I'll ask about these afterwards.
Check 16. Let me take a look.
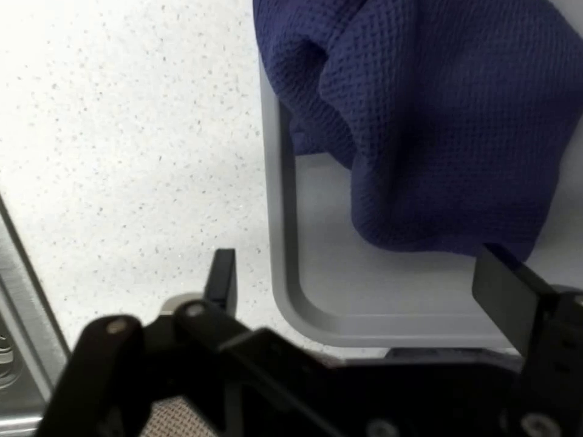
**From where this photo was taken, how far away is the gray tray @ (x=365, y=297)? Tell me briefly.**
It's about 355 millimetres away.

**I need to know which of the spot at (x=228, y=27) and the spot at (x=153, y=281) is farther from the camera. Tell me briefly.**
The spot at (x=153, y=281) is the farther one.

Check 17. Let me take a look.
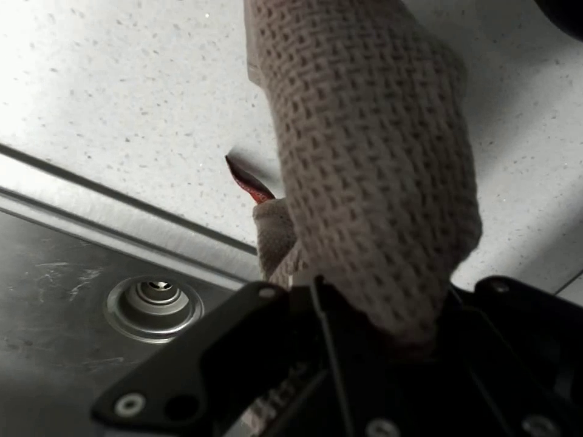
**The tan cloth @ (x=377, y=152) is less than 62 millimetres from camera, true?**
No

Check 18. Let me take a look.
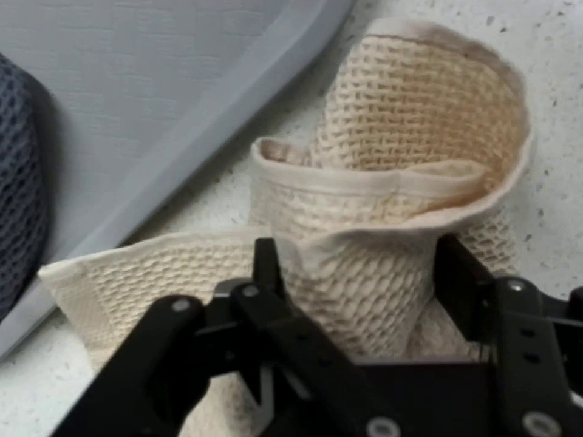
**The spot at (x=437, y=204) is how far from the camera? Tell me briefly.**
Somewhere near 146 millimetres.

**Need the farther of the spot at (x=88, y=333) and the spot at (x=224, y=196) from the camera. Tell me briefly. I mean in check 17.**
The spot at (x=88, y=333) is further.

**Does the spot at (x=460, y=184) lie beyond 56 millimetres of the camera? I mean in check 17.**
Yes

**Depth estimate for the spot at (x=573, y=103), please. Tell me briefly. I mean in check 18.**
Maybe 159 millimetres.

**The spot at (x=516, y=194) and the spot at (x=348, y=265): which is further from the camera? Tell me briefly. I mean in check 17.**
It would be the spot at (x=516, y=194).

